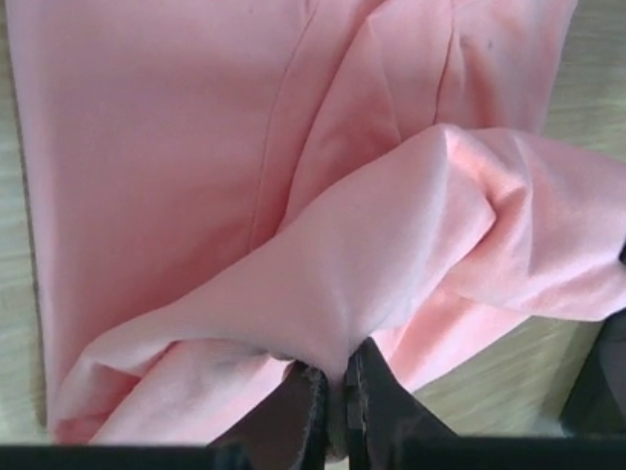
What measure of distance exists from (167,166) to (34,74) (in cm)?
4.9

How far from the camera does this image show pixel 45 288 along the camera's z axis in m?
0.200

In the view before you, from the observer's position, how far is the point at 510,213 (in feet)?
0.628

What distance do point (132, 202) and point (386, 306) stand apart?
98mm

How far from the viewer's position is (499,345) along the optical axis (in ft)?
1.399

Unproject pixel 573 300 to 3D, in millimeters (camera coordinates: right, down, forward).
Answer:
(96, 24, 215)

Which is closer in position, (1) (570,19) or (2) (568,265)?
(2) (568,265)

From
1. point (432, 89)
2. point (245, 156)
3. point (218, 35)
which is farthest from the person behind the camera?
point (432, 89)

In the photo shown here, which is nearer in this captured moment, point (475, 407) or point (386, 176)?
point (386, 176)

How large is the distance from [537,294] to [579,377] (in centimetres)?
42.0

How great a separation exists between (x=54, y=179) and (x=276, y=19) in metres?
0.086

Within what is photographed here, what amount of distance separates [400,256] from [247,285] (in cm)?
4.0

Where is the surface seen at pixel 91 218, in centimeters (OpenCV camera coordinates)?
(-7.0, -0.5, 19.5)

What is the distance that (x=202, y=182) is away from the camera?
0.697ft

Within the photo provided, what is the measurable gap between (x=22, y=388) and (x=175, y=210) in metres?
0.084

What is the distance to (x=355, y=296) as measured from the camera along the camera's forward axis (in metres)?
0.142

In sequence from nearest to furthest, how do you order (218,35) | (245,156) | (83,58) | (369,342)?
1. (369,342)
2. (83,58)
3. (218,35)
4. (245,156)

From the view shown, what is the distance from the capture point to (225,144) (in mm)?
210

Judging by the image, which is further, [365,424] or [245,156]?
[245,156]

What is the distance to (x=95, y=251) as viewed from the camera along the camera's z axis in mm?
201

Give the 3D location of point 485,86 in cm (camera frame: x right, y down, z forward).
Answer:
(7.5, -6.4, 25.7)

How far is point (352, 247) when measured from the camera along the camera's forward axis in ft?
0.499

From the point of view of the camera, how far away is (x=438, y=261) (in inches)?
6.98
